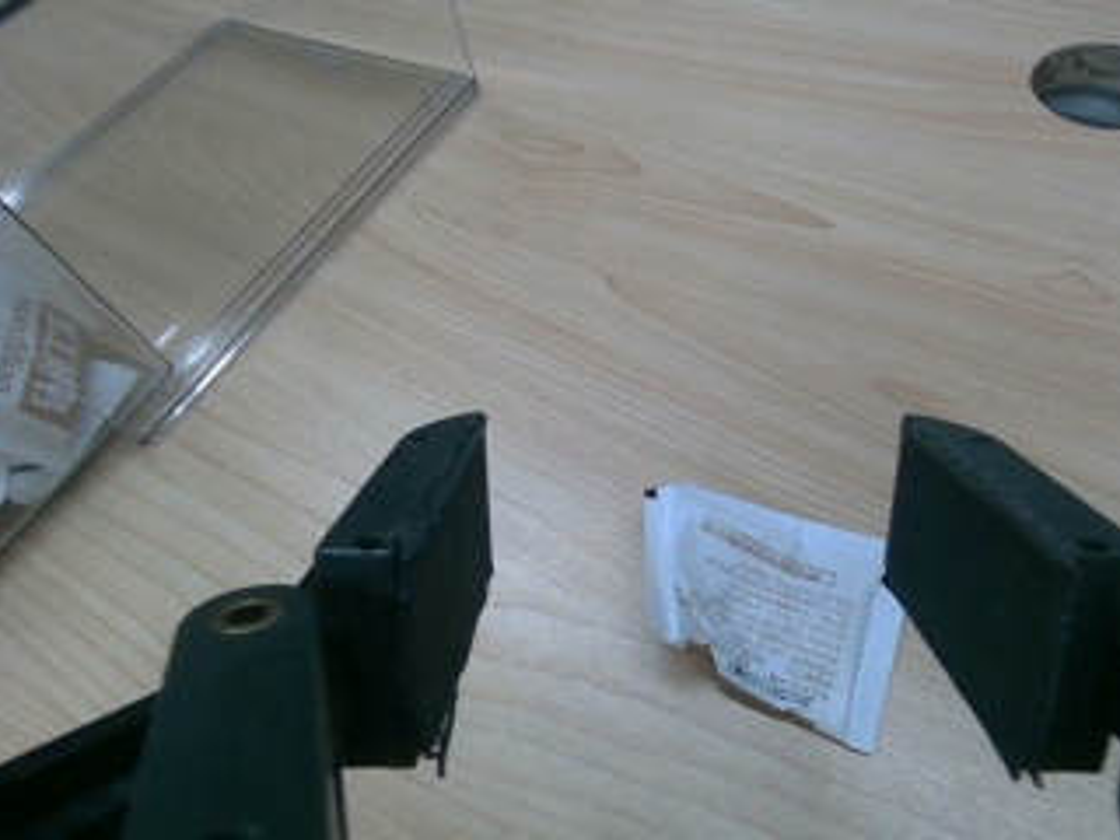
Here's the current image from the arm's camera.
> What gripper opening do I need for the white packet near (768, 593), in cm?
6.0
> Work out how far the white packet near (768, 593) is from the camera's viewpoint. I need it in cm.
18.0
